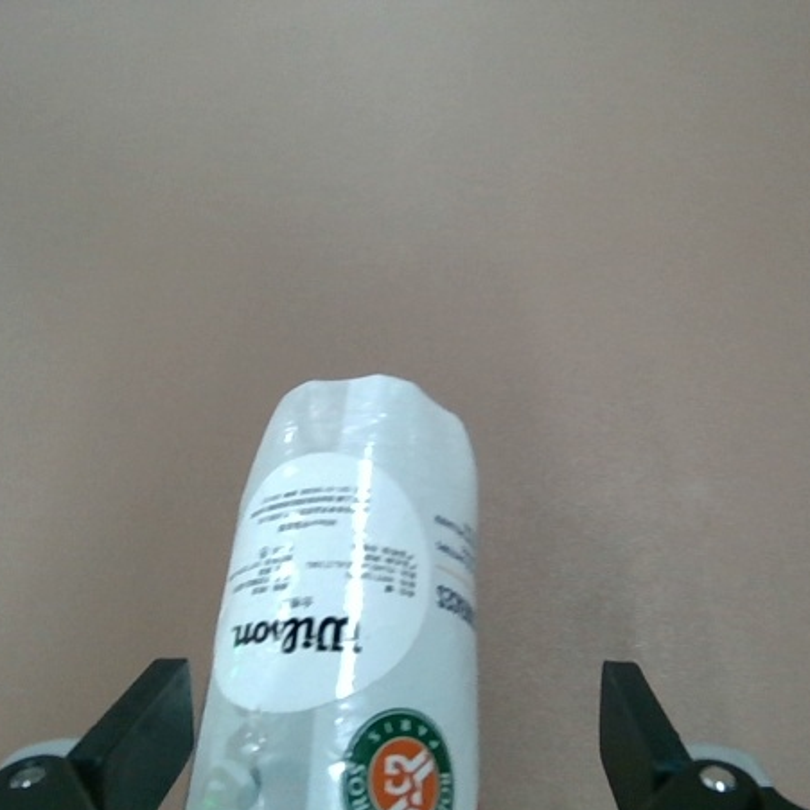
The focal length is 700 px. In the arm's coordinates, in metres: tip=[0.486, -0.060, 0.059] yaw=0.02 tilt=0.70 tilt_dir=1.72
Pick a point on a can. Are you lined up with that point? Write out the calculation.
Can: at (349, 629)
Going straight down, the gripper lands at: (398, 705)
Offset right in the image ~ -0.013 m
Offset up in the image ~ 0.018 m
Image right, in the arm's axes = (cos(yaw), sin(yaw)) = (cos(0.02), sin(0.02)) = (1.000, 0.020)
Image up, in the arm's axes = (-sin(yaw), cos(yaw)) = (-0.020, 1.000)
Move = offset right * image right + offset up * image up = -0.013 * (1.000, 0.020) + 0.018 * (-0.020, 1.000) = (-0.013, 0.018) m
New position = tip + move = (0.486, -0.060) + (-0.013, 0.018) = (0.473, -0.042) m
Distance to move = sqrt((-0.013)**2 + 0.018**2) = 0.022 m
Lined up (within 0.02 m)? 0.022 >= 0.02, so no
